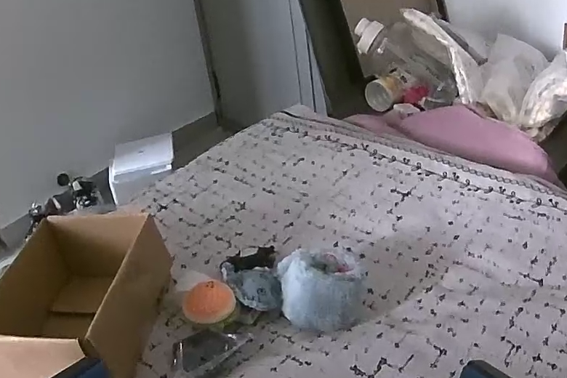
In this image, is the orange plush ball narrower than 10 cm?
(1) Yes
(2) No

(1) Yes

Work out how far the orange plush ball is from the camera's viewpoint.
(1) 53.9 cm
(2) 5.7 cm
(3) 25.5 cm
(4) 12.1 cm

(1) 53.9 cm

